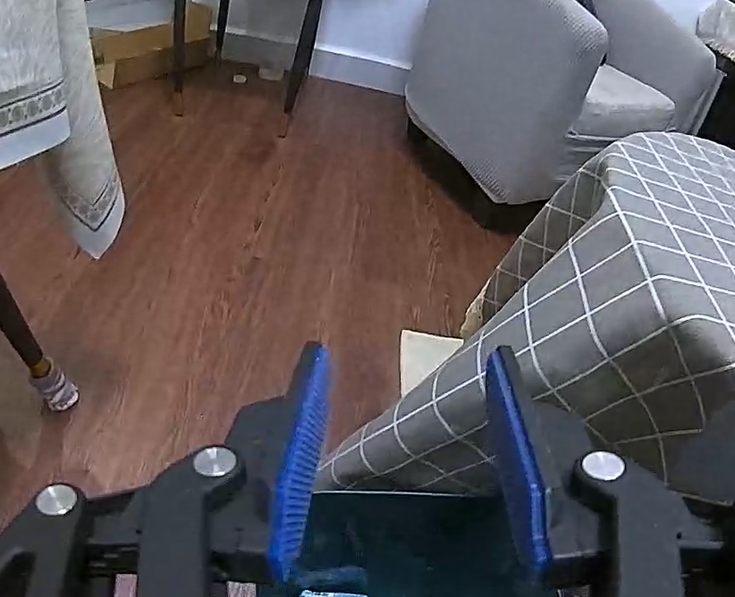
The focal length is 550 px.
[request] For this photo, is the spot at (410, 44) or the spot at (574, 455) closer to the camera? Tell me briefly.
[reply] The closer one is the spot at (574, 455).
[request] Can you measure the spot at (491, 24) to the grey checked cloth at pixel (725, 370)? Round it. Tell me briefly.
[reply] I get 100 centimetres.
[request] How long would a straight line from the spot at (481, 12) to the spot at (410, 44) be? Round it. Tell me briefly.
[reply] Around 64 centimetres, point to point.
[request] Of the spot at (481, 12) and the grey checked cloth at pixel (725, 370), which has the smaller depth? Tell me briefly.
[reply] The grey checked cloth at pixel (725, 370) is closer to the camera.
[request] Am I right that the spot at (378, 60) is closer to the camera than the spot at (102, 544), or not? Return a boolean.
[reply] false
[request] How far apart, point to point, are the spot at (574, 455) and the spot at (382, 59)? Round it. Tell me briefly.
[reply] 178 centimetres or so.
